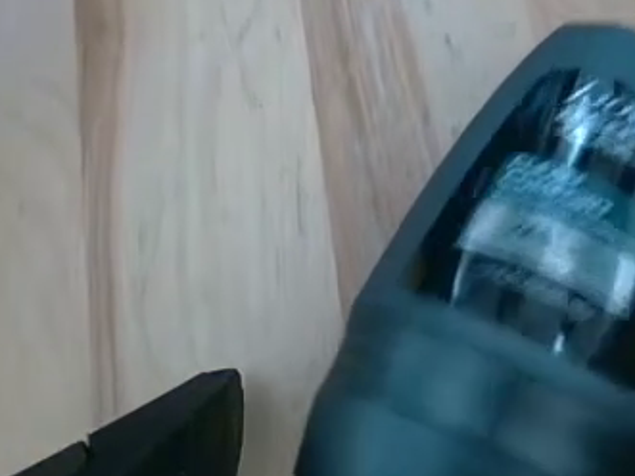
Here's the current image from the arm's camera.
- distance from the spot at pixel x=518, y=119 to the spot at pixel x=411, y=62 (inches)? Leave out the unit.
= 1.7
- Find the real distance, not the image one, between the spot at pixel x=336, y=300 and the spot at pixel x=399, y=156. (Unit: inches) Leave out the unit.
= 1.2
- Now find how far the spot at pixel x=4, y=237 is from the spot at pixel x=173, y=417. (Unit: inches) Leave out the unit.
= 2.5
